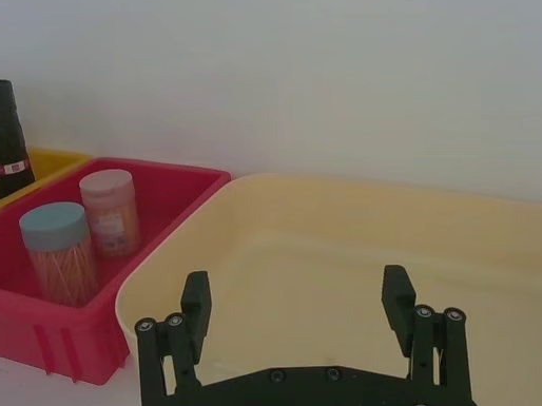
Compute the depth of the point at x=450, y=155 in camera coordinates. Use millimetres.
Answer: ~389 mm
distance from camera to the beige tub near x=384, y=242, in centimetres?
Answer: ~42.0 cm
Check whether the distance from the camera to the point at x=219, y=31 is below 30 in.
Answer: Yes
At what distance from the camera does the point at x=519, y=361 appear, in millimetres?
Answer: ~307 mm
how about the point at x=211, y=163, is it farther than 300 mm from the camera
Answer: Yes
